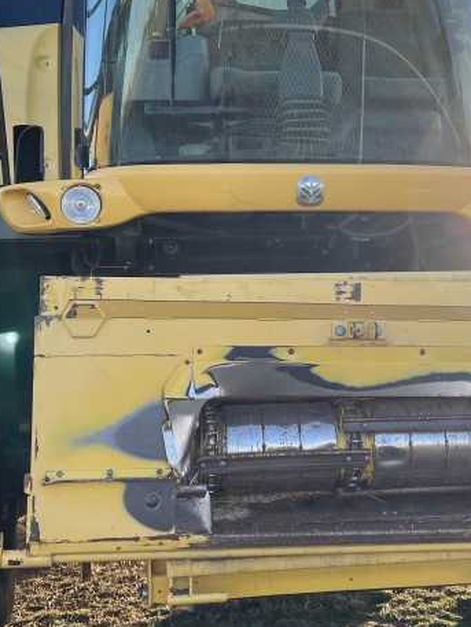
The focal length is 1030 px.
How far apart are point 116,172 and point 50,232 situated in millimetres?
268

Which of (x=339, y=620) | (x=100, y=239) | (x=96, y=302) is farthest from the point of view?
(x=339, y=620)

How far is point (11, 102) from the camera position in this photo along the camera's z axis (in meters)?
4.75

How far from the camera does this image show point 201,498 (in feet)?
8.79

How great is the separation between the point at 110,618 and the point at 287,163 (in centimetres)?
196

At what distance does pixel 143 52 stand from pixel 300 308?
935mm

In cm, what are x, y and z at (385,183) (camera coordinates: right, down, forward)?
(43, -38, 297)

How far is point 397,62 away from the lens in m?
3.12

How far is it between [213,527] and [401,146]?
4.09 ft

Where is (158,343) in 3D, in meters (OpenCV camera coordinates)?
(-0.20, 0.08, 2.70)

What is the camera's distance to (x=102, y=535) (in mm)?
2665

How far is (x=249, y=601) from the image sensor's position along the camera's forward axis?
404 centimetres

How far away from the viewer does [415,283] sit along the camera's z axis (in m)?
2.80

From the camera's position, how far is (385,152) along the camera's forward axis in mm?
3052

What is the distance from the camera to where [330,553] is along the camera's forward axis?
2.71 m

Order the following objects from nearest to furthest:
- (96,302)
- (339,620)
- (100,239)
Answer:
(96,302)
(100,239)
(339,620)

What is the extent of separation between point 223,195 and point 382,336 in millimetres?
605

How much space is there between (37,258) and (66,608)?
4.69 feet

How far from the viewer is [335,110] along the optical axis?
3.04 metres

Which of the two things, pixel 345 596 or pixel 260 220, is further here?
pixel 345 596

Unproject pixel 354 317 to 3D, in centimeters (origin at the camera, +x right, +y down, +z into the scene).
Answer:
(32, 1, 277)

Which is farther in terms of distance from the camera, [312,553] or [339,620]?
[339,620]
